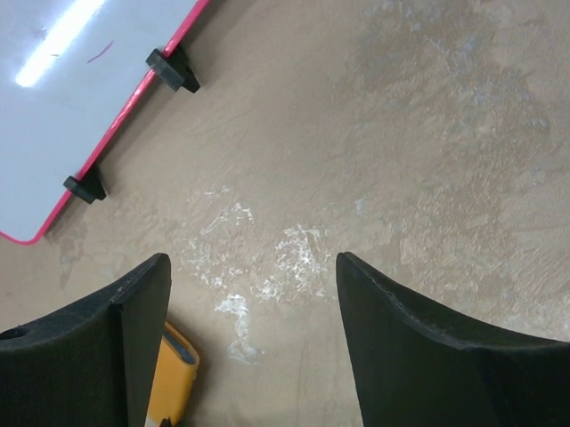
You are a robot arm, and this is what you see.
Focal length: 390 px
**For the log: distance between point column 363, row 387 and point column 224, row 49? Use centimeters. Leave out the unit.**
26.8

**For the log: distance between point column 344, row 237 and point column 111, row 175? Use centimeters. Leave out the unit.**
24.0

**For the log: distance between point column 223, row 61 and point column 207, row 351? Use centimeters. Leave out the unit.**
24.1

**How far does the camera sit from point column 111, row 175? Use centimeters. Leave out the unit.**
36.9

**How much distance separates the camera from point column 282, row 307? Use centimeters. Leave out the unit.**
29.3

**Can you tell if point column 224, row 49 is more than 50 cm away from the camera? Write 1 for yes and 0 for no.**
0

